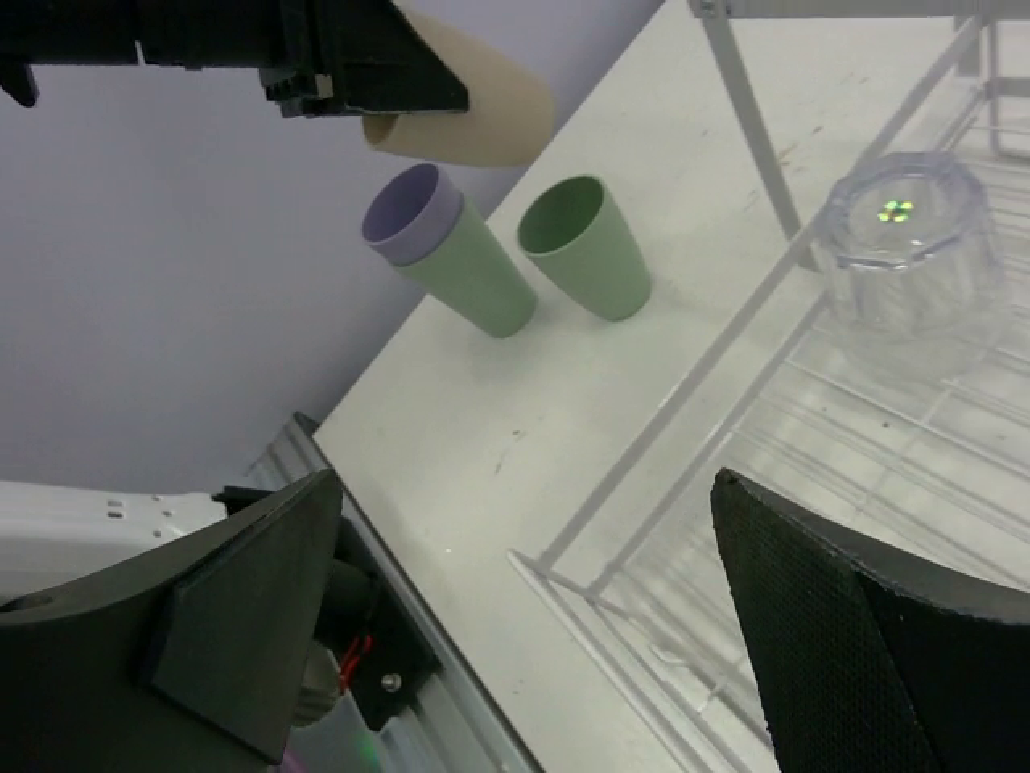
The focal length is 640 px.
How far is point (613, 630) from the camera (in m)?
0.374
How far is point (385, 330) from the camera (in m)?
0.764
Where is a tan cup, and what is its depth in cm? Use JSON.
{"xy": [506, 128], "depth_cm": 37.3}
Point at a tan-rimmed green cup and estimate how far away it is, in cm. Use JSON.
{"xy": [567, 256], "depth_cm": 45.4}
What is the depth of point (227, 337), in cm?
66.4
